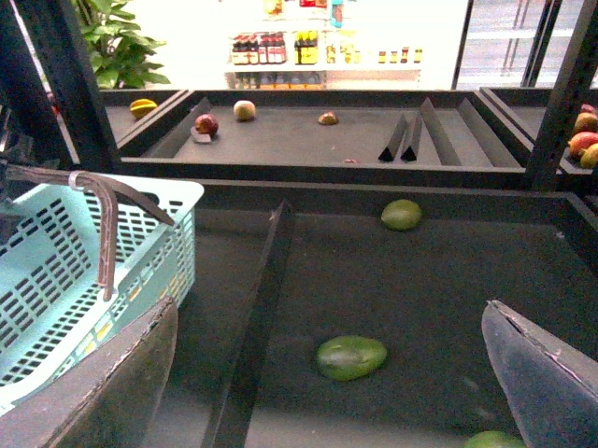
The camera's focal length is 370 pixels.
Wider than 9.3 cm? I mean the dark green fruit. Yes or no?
no

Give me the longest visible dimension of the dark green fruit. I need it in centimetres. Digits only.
9.9

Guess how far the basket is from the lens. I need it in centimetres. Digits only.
64.3

